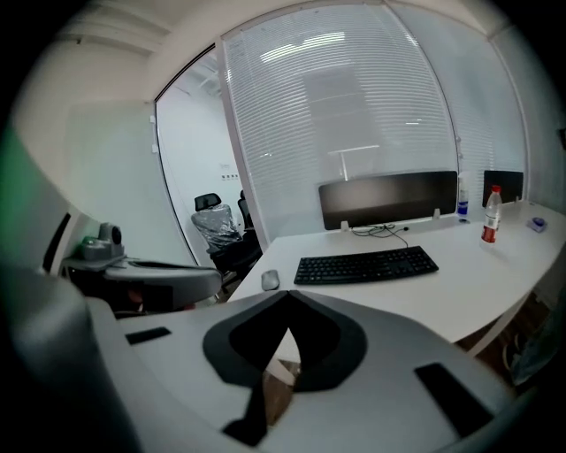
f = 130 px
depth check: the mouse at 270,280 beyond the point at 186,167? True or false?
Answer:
false
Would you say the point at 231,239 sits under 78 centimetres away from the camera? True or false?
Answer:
false
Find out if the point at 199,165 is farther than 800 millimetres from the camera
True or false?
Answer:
true
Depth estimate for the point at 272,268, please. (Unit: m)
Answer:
0.510 metres
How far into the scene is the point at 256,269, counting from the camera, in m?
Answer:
0.530 metres
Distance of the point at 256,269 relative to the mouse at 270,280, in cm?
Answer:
13.3 centimetres
